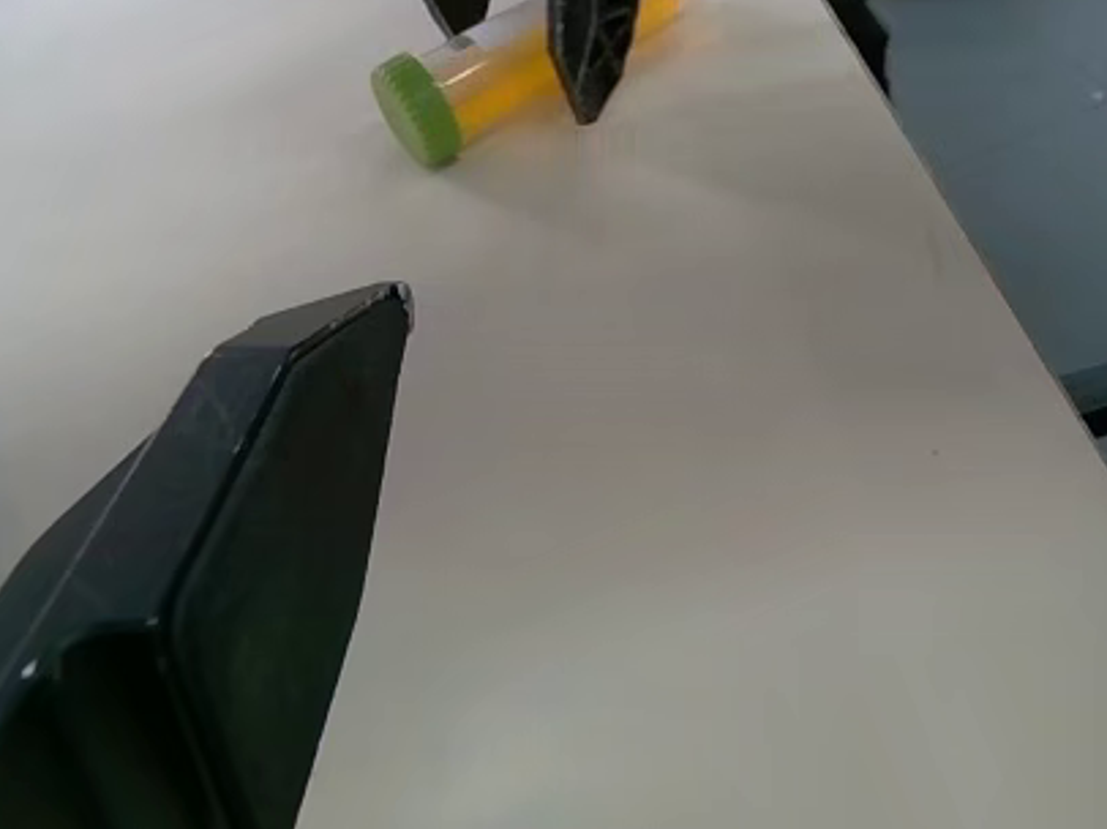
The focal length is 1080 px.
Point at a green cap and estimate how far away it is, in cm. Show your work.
Pixel: (415, 107)
Edges: (391, 58), (444, 165)
Span in pixels = √((444 − 391)² + (165 − 58)²) = 119 px
True span ≈ 3.7 cm
Depth = focal length × true span ÷ span in pixels = 1080 × 3.7 ÷ 119 = 33.6 cm
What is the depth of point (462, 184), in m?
0.333
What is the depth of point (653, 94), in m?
0.349
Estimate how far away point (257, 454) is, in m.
0.069
